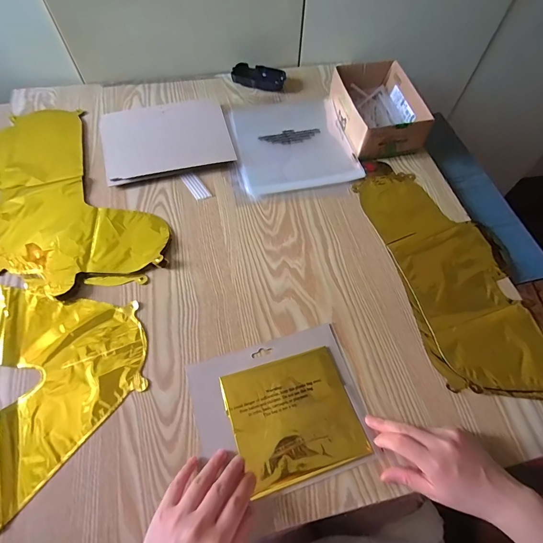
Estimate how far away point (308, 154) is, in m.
0.606
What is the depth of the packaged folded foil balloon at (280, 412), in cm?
39.6
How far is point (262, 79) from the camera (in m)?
0.678
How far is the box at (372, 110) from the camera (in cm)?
62.7
